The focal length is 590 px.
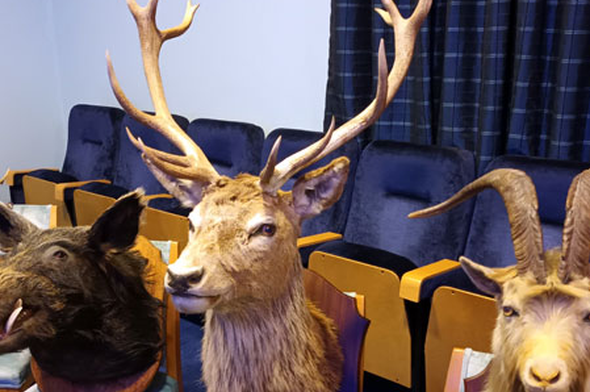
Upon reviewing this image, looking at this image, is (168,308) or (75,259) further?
(168,308)

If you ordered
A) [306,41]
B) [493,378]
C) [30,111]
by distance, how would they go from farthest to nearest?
[30,111] → [306,41] → [493,378]

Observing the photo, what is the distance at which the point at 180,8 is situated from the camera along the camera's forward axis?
3891 mm

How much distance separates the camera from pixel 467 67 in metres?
2.58

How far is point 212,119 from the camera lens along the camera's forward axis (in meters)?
3.66

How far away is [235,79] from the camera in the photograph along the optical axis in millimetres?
3723

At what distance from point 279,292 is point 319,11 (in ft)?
7.88

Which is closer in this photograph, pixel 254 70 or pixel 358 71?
pixel 358 71

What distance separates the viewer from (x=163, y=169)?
115 cm

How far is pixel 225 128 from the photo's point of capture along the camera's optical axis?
10.6ft

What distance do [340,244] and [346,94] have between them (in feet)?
2.87

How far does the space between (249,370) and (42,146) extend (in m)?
4.30

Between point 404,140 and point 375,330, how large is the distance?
1099 mm

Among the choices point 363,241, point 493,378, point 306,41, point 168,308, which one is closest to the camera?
point 493,378

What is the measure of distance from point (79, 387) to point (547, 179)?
161cm

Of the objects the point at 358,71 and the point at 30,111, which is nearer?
the point at 358,71

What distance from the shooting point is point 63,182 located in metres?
3.79

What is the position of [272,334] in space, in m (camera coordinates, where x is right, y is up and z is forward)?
(-0.04, -0.26, 1.11)

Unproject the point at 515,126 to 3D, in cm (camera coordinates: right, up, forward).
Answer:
(91, 28, 241)

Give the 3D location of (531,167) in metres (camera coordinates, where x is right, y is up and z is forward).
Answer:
(0.85, 0.10, 2.09)

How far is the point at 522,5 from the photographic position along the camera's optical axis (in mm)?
2310

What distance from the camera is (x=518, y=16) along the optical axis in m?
2.34

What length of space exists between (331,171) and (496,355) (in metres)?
0.47
